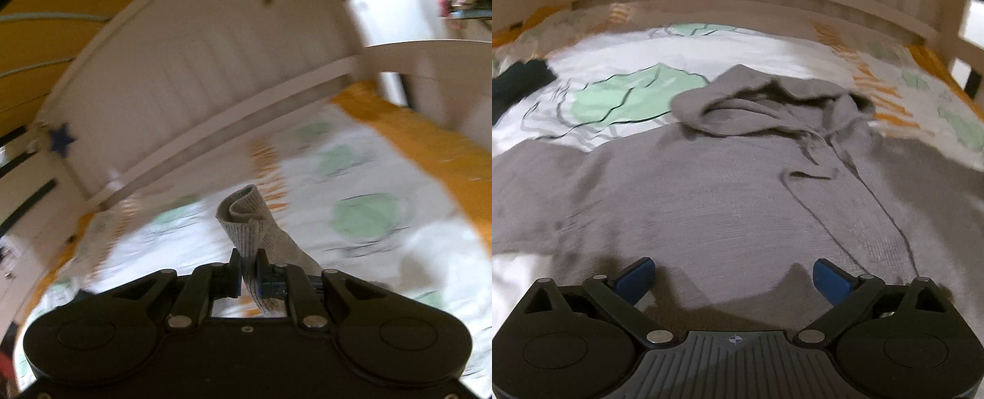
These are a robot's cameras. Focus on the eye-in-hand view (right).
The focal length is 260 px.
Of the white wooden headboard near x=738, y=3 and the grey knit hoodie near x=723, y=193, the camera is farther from the white wooden headboard.
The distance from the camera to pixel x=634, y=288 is 11 cm.
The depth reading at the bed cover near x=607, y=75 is 40 cm.
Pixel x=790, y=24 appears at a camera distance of 72 cm.
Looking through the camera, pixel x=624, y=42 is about 55 cm away.
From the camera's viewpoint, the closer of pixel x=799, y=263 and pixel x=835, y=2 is pixel x=799, y=263.
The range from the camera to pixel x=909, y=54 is 70 cm.
